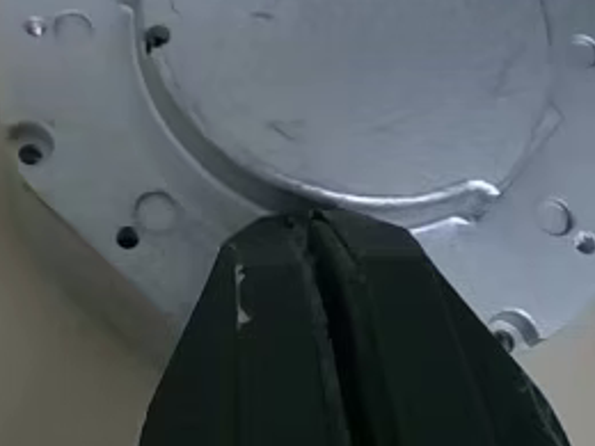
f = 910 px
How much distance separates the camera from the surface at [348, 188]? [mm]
107
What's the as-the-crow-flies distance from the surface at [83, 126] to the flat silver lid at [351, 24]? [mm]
36
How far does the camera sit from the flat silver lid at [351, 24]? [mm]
115
